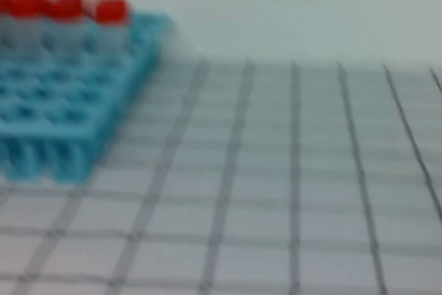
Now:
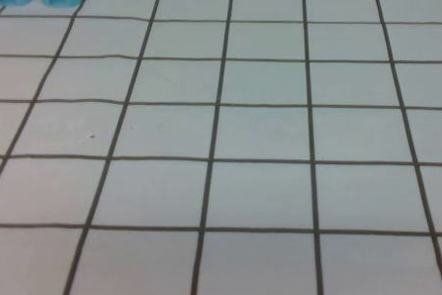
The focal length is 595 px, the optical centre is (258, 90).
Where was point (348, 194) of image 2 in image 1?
out of view
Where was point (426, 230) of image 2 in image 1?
out of view
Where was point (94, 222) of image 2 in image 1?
out of view
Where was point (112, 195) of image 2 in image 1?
out of view
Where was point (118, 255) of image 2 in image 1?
out of view
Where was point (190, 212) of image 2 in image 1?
out of view
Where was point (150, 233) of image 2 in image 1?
out of view
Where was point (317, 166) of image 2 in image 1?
out of view
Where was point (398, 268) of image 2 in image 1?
out of view
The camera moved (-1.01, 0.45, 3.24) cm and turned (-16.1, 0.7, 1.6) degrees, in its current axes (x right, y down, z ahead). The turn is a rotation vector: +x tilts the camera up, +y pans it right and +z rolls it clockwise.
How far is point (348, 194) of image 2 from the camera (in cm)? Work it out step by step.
In image 1: out of view, so can't triangulate
Estimated depth: about 26.1 cm
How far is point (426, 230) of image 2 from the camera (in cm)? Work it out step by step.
In image 1: out of view, so can't triangulate
Estimated depth: about 24.8 cm
